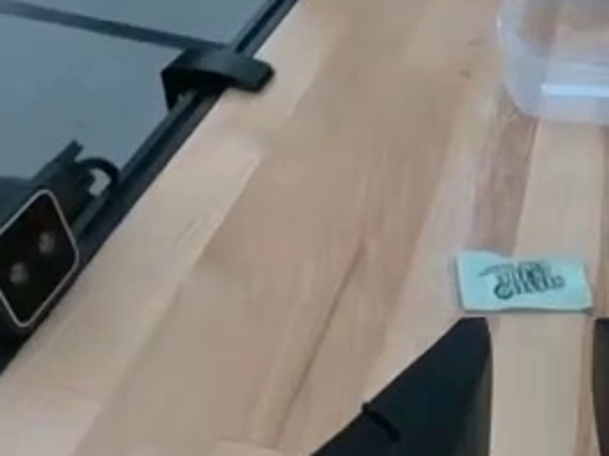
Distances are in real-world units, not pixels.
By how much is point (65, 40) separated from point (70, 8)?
169mm

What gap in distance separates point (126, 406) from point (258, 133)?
0.577 ft

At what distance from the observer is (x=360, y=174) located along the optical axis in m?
0.396

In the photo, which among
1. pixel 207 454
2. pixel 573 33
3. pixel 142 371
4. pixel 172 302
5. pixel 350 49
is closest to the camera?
pixel 207 454

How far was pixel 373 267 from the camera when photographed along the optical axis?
1.140 ft

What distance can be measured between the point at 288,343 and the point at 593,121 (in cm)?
23.6

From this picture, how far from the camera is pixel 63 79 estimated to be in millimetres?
1912

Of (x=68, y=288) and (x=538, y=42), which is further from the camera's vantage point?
(x=538, y=42)

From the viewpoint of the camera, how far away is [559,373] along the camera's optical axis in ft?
0.985

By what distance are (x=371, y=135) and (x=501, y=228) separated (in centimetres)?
9.8

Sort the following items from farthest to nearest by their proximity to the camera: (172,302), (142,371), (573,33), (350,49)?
1. (350,49)
2. (573,33)
3. (172,302)
4. (142,371)

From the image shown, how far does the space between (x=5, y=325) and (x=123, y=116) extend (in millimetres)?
1541

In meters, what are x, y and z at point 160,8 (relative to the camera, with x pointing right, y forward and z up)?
(-0.378, 2.170, 0.605)

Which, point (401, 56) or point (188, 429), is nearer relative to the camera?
point (188, 429)

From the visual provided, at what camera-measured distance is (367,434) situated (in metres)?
0.070

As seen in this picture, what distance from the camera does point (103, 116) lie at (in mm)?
1801

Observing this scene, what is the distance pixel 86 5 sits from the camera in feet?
7.142

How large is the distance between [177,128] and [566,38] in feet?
0.799

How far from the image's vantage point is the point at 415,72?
1.533ft

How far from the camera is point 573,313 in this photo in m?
0.322

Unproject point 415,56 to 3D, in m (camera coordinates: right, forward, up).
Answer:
(0.073, 0.481, 0.111)

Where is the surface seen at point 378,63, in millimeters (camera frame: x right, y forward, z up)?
(48, 476, 105)

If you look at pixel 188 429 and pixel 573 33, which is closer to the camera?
pixel 188 429
